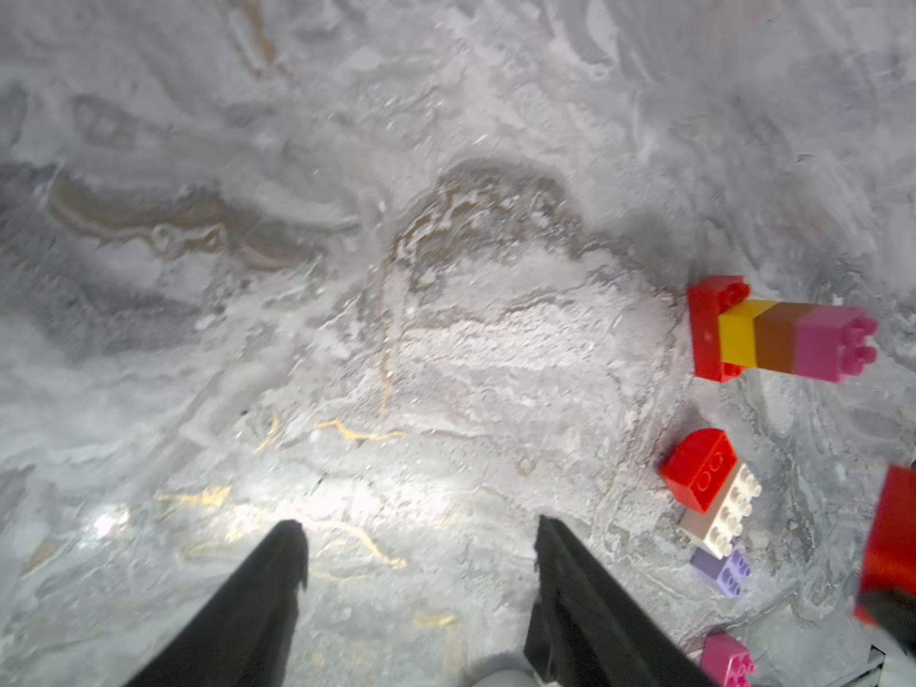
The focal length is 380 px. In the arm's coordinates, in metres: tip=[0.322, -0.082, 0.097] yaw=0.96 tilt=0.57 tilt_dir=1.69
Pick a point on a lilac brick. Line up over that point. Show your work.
Lilac brick: pixel (726, 573)
Spot straight below the gripper: (339, 426)
Error right in the picture ~ 0.286 m
Error up in the picture ~ -0.145 m
Picture right, in the arm's axes = (cos(yaw), sin(yaw)) = (cos(0.96), sin(0.96)) = (0.574, 0.819)
Picture up, in the arm's axes = (-sin(yaw), cos(yaw)) = (-0.819, 0.574)
Move = error right * picture right + error up * picture up = 0.286 * (0.574, 0.819) + (-0.145) * (-0.819, 0.574) = (0.283, 0.151) m
Goal = tip + move = (0.322, -0.082) + (0.283, 0.151) = (0.605, 0.069) m
Length of the move = sqrt(0.283**2 + 0.151**2) = 0.321 m
Lined up before moving (within 0.02 m)? 0.321 >= 0.02, so no
